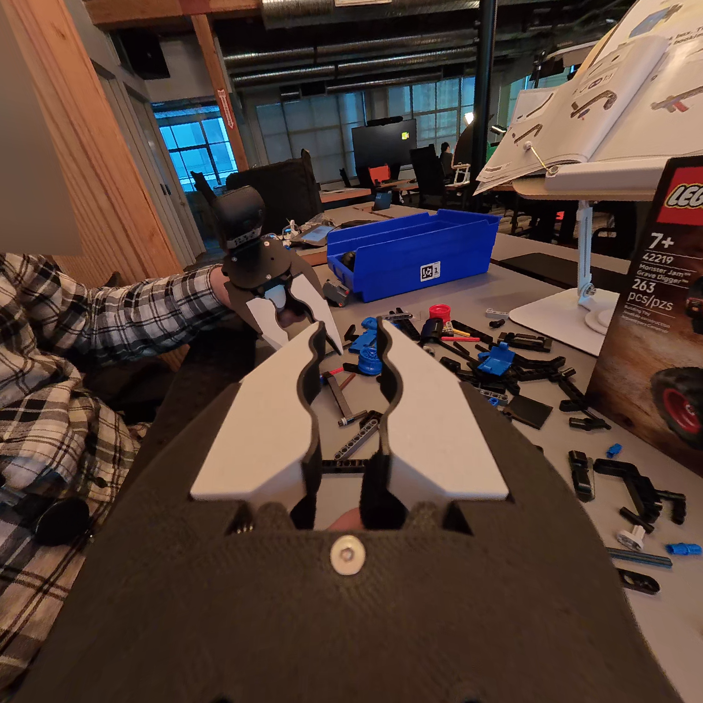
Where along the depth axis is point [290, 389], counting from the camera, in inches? About 3.5in.
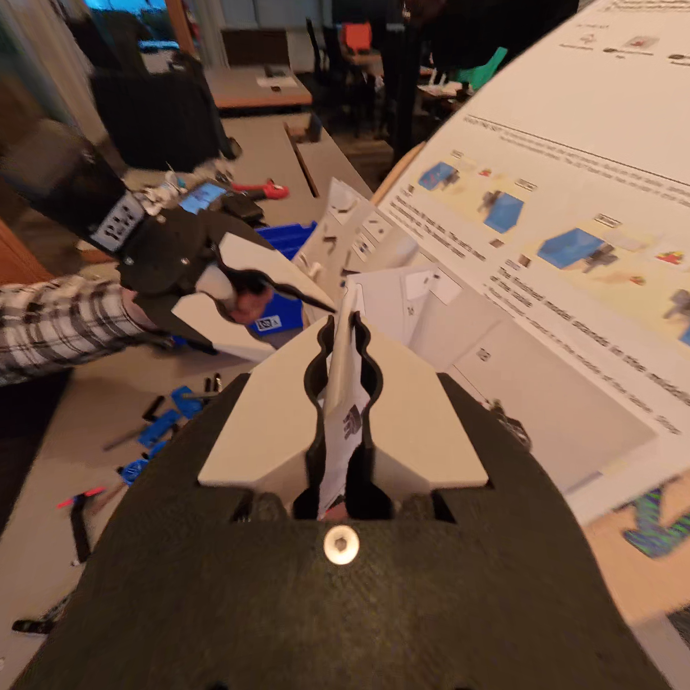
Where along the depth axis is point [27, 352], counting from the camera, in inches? About 12.1in.
